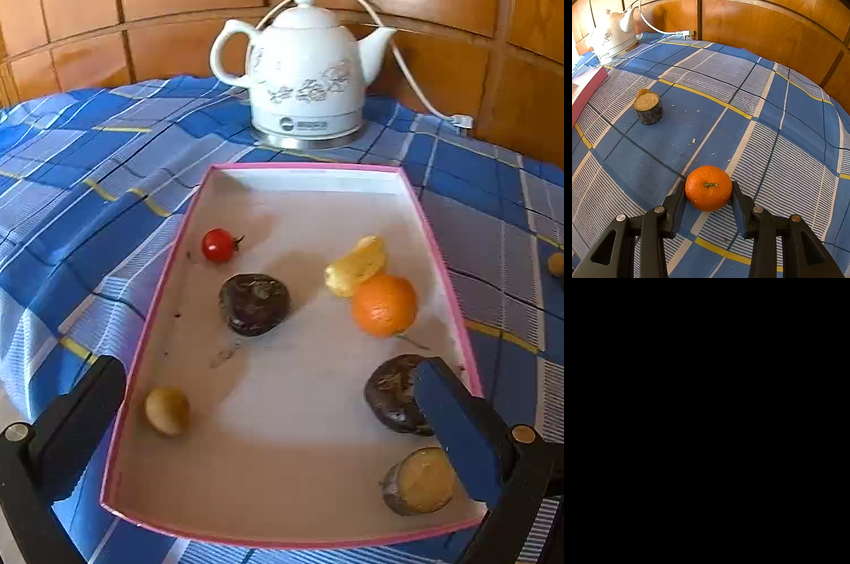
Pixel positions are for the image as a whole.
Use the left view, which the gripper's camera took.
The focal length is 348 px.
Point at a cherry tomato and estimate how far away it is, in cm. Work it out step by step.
Pixel: (218, 245)
Opposite edges: (203, 236), (233, 256)
Size in pixels = √((233 − 203)² + (256 − 236)²) = 36 px
True size ≈ 2.7 cm
Depth = focal length × true size ÷ size in pixels = 348 × 2.7 ÷ 36 = 26.1 cm
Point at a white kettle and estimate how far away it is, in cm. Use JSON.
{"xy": [305, 71], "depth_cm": 34.0}
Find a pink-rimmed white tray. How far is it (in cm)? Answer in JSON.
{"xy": [171, 280], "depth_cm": 23.1}
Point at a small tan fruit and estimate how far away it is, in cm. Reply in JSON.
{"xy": [166, 410], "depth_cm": 15.8}
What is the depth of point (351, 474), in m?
0.15
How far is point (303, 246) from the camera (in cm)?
27.3
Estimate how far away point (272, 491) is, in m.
0.14
